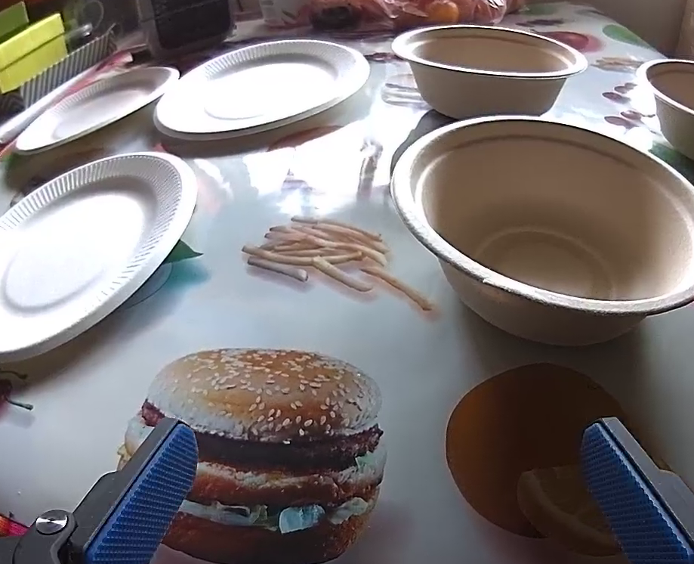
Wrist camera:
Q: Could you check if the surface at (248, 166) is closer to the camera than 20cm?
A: Nope
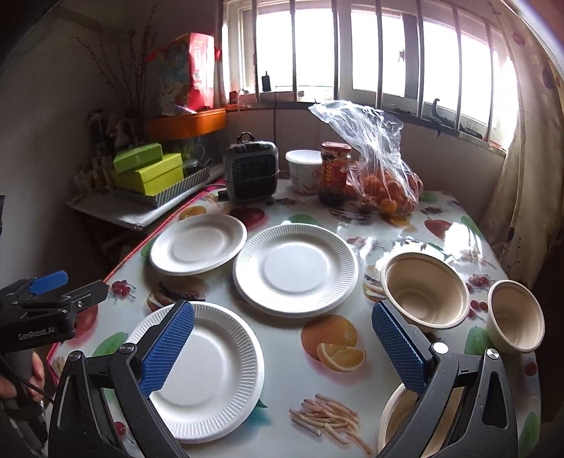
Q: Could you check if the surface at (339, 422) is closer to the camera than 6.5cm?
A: Nope
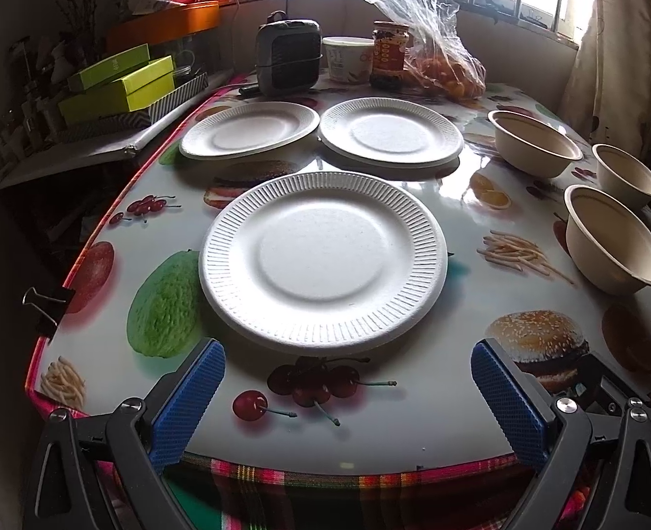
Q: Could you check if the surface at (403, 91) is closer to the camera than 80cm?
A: Yep
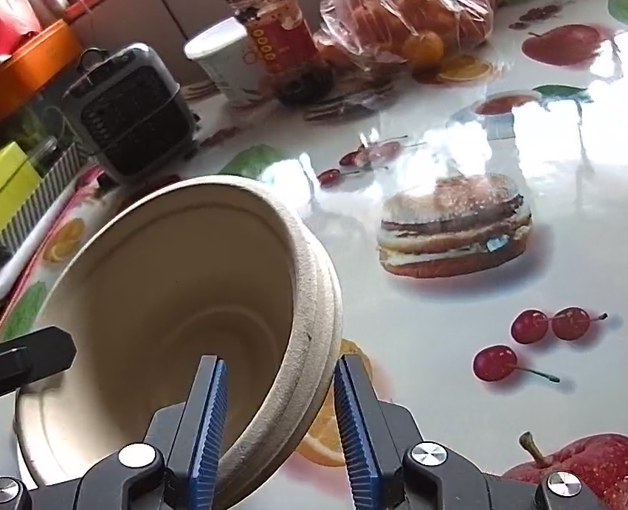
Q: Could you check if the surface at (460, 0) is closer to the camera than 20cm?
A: Nope
